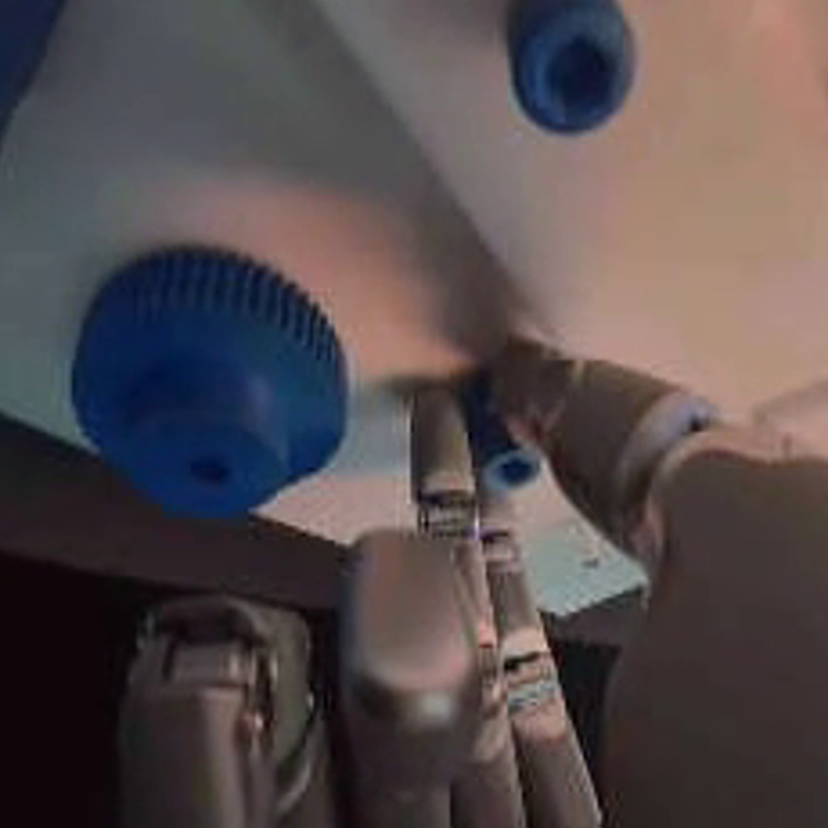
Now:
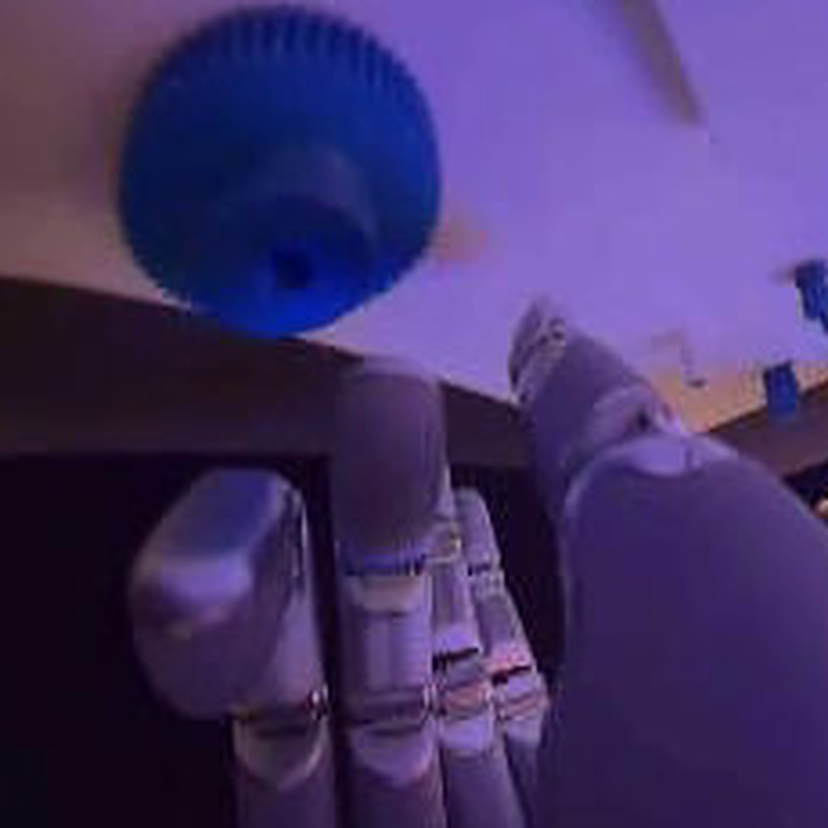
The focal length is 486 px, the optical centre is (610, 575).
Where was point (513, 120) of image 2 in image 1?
[405, 348]
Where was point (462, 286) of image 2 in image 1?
[368, 474]
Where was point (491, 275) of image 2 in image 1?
[393, 468]
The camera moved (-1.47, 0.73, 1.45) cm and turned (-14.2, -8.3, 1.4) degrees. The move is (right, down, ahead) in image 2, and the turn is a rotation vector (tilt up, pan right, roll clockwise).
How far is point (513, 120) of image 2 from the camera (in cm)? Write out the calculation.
In image 1: (405, 348)
Lens distortion: too large to triangulate
Depth ≈ 7.9 cm
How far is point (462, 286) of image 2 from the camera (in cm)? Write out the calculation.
In image 1: (368, 474)
Lens distortion: too large to triangulate
Depth ≈ 12.5 cm
